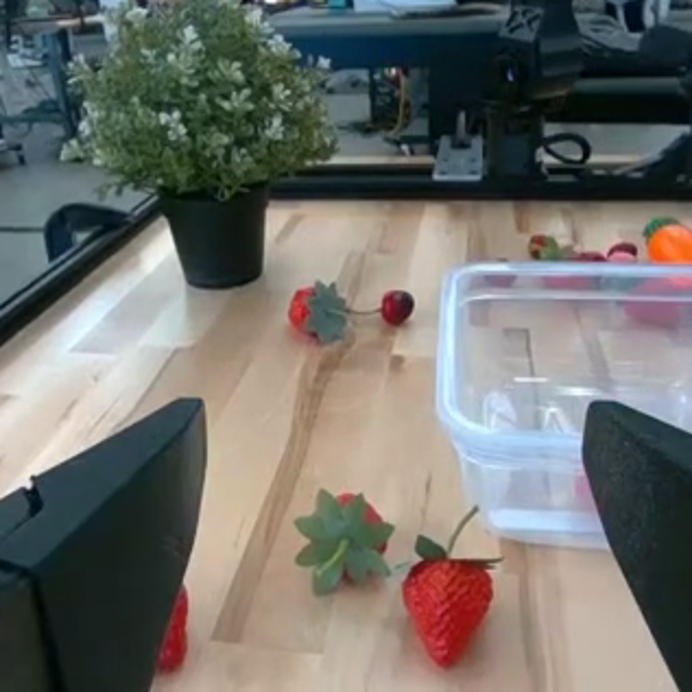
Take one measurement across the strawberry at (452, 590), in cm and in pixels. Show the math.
Real span ≈ 3.3 cm
Endpoints: (409, 610), (491, 573)
Span in pixels = √((491 - 409)² + (610 - 573)²) = 90 px
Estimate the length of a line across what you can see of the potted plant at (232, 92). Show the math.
Real span ≈ 13.7 cm
Endpoints: (146, 188), (281, 39)
Span in pixels = √((281 - 146)² + (188 - 39)²) = 201 px
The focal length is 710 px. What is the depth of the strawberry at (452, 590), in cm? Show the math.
Depth = focal length × real span / span in pixels = 710 × 3.3 / 90 = 26.0 cm
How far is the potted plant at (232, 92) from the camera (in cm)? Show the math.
Depth = focal length × real span / span in pixels = 710 × 13.7 / 201 = 48.4 cm
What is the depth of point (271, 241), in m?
0.62
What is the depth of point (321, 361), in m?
0.45
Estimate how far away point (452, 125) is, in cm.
84.9
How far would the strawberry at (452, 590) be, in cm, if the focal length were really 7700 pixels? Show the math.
Depth = focal length × real span / span in pixels = 7700 × 3.3 / 90 = 282.3 cm
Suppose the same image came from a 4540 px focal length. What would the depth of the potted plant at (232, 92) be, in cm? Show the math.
Depth = focal length × real span / span in pixels = 4540 × 13.7 / 201 = 309.4 cm
